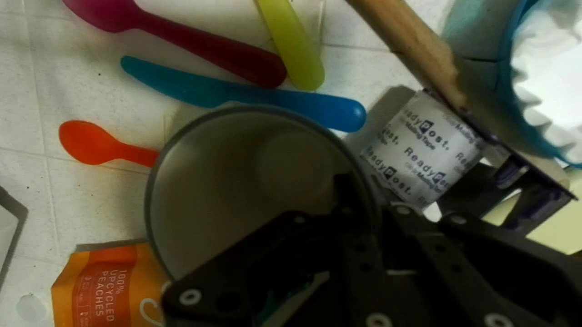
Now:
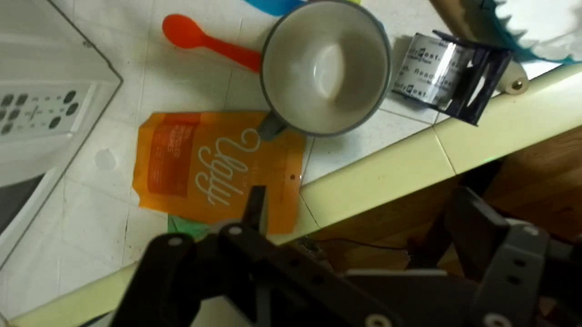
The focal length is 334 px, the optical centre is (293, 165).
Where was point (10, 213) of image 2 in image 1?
out of view
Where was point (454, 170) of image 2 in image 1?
hidden
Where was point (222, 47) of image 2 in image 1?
[146, 156]
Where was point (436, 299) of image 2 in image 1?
on the gripper
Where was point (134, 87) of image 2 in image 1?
[45, 217]
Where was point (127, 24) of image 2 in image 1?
[14, 140]
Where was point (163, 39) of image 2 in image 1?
[64, 155]
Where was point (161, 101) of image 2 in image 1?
[83, 230]
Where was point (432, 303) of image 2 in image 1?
on the gripper
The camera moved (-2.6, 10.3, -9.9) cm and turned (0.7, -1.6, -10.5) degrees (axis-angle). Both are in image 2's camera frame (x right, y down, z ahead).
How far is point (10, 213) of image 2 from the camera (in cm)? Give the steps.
Same point in image 1: out of view, so can't triangulate
Depth: about 41.8 cm
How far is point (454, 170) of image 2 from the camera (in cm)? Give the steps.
Same point in image 1: hidden, so can't triangulate
Depth: about 32.2 cm
